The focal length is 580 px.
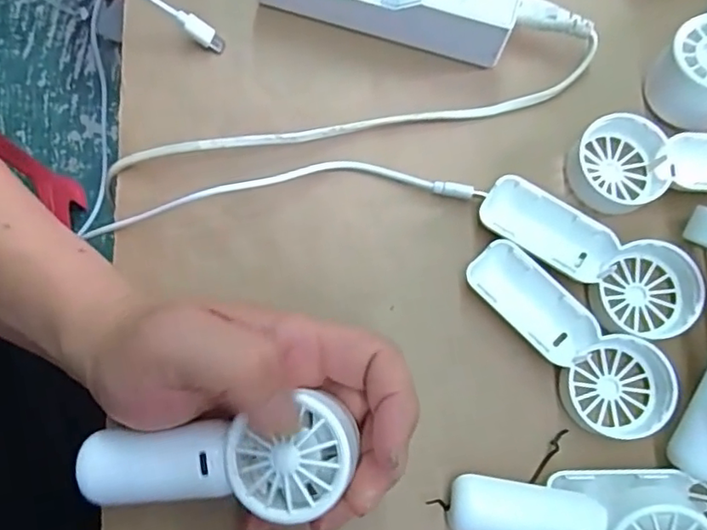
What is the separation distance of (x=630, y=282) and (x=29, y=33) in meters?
1.180

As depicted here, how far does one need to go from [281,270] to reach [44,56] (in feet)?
3.410

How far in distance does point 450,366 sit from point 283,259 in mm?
100

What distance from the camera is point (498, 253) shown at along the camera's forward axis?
29.3 centimetres

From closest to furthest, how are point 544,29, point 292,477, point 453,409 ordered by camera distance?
point 292,477, point 453,409, point 544,29

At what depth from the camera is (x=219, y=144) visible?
0.978 feet

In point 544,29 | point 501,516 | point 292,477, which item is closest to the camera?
point 292,477

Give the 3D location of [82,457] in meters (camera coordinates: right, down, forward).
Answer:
(-0.108, 0.077, 0.222)

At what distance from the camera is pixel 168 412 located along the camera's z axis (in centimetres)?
21.2

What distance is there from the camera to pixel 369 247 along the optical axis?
303mm

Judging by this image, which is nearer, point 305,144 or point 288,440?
point 288,440

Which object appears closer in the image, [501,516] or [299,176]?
[501,516]

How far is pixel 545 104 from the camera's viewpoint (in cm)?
32.8

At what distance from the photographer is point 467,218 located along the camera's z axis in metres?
0.307

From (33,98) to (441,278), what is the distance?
41.11 inches

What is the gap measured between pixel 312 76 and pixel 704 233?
210 millimetres

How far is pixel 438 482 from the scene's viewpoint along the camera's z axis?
0.916 ft

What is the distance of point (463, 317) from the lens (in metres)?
0.297

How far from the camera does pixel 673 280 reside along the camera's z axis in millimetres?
304

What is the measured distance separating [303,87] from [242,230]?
87 mm

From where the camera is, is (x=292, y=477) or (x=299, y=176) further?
(x=299, y=176)

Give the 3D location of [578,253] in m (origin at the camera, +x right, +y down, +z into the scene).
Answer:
(0.113, -0.005, 0.306)

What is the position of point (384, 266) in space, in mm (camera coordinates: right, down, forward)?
(15, 2, 302)
